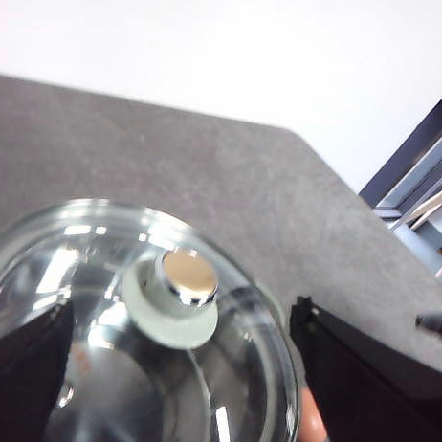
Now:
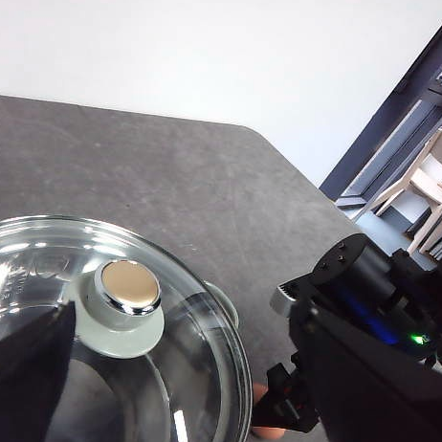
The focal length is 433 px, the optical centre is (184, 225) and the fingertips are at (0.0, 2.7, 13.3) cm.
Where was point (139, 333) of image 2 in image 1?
[192, 324]
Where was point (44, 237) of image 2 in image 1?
[104, 222]
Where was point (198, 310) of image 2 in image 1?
[245, 308]
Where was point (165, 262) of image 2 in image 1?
[216, 257]
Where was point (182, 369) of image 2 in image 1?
[224, 367]
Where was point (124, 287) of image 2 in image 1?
[185, 276]
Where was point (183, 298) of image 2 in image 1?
[230, 294]
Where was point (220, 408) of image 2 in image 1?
[266, 409]
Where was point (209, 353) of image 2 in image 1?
[254, 352]
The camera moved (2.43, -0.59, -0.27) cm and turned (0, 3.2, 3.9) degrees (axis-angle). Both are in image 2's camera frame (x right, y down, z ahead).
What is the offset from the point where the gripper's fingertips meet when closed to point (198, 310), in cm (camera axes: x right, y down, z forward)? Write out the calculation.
Match in image 1: (245, 308)
Lens distortion: small
With the camera's turn undone = (245, 308) rotated by (0, -3.2, -3.9) degrees = (226, 304)
Parallax in x = 226 - 198 = 28 px
Pixels from centre = 226 - 184 = 42 px
Depth = (focal length · move right - pixels from centre · move ahead) / parallax = (433 · 2.43 - 42 · (-0.27)) / 28 = (1052.19 - (-11.34)) / 28 = 1063.53 / 28 = 38.0 cm
Right of the camera = (x - centre x) · depth / focal length = (198 - 184) · 38.0 / 433 = 1.2 cm
Down from the camera = (y - centre y) · depth / focal length = (310 - 225) · 38.0 / 433 = 7.5 cm
Offset = (right, down, depth) - fingertips = (1.2, 7.5, 38.0) - (0.0, 2.7, 13.3) = (1.2, 4.8, 24.7) cm
Would the fingertips close on that exact spot? no
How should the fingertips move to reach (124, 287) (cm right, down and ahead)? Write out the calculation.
Match in image 1: (185, 276)
Lens distortion: small
With the camera's turn undone = (185, 276) rotated by (0, -3.2, -3.9) degrees = (164, 277)
Parallax in x = 164 - 124 = 40 px
Pixels from centre = 164 - 184 = -20 px
Depth = (focal length · move right - pixels from centre · move ahead) / parallax = (433 · 2.43 - (-20) · (-0.27)) / 40 = (1052.19 - 5.4) / 40 = 1046.79 / 40 = 26.2 cm
Right of the camera = (x - centre x) · depth / focal length = (124 - 184) · 26.2 / 433 = -3.6 cm
Down from the camera = (y - centre y) · depth / focal length = (287 - 225) · 26.2 / 433 = 3.8 cm
Offset = (right, down, depth) - fingertips = (-3.6, 3.8, 26.2) - (0.0, 2.7, 13.3) = (-3.6, 1.1, 12.9) cm
Would the fingertips close on that exact spot? no
